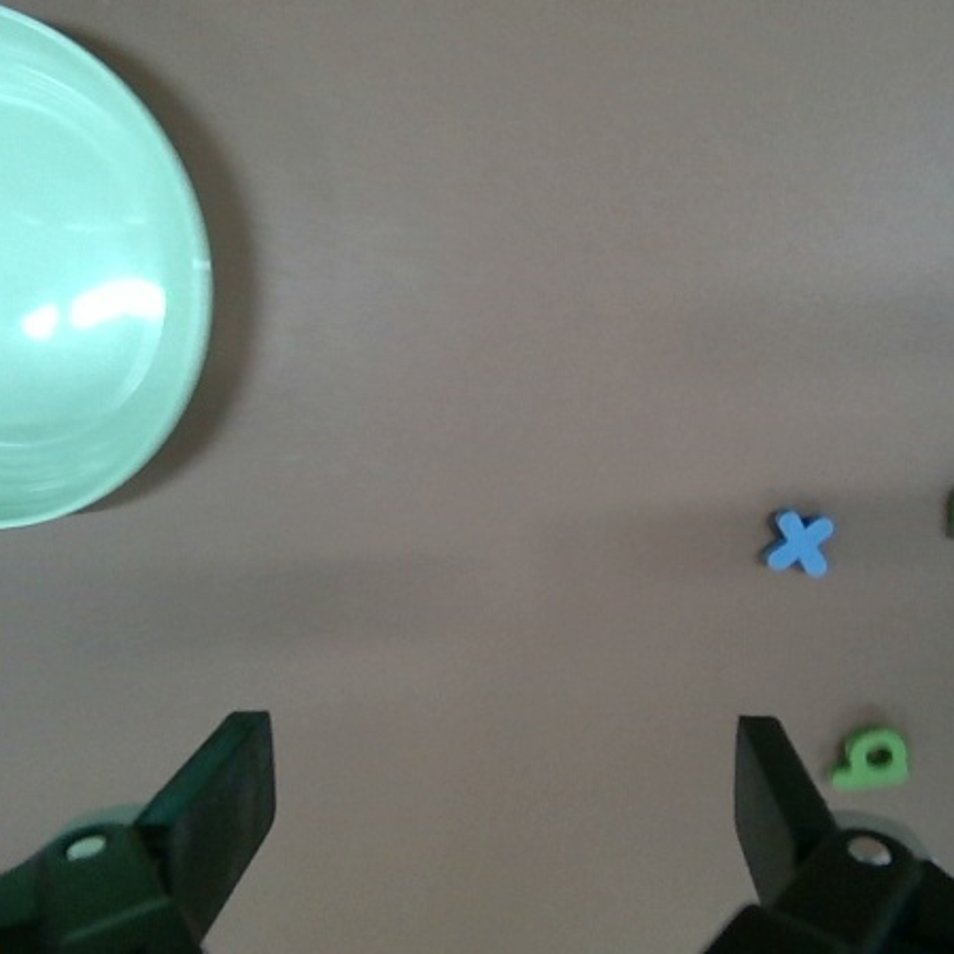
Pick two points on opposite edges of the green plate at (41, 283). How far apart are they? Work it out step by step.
Actual size ~ 18.5 cm
Edge pixels: (40, 24), (40, 521)
Size in the image = 521 - 24 = 497 px
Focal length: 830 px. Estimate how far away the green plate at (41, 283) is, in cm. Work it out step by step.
Depth = focal length * actual size / size in the image = 830 * 18.5 / 497 = 30.9 cm
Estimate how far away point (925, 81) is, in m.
0.311
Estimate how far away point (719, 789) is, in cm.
36.2
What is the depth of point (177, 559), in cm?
35.3
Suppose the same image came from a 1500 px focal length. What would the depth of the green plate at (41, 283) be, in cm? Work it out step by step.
Depth = focal length * actual size / size in the image = 1500 * 18.5 / 497 = 55.8 cm
